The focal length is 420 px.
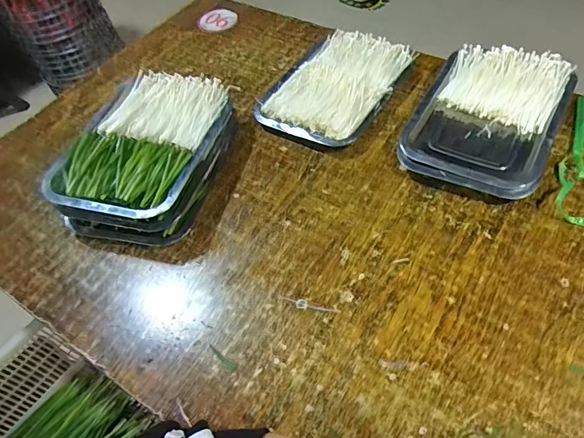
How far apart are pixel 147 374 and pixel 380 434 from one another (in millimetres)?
264

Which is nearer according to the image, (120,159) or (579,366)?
(579,366)

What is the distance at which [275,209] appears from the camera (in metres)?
0.591

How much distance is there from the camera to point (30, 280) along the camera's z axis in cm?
60.6

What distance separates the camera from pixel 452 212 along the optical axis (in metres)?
0.538

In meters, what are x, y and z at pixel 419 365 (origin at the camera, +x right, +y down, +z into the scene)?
(0.135, 0.155, 0.429)

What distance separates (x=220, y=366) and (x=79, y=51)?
7.478 ft

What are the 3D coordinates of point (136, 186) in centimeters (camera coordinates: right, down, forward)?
(-20.0, -4.1, 56.5)

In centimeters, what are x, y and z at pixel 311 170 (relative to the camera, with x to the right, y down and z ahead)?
(3.0, -7.0, 62.3)

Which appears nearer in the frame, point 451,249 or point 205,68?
point 451,249

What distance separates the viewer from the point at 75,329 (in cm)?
53.3

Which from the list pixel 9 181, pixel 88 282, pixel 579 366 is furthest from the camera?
pixel 9 181

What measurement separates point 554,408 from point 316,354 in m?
0.240

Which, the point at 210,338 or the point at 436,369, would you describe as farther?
the point at 210,338

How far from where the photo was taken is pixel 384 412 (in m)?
0.408

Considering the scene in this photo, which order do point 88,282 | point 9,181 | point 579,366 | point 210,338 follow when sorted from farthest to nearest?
1. point 9,181
2. point 88,282
3. point 210,338
4. point 579,366

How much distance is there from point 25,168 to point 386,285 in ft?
2.121

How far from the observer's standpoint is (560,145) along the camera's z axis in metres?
0.573

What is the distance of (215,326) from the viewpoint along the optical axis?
19.68 inches

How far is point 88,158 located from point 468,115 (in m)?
0.539

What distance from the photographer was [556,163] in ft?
1.831

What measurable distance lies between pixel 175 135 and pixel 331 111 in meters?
0.234

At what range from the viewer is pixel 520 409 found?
1.271 feet
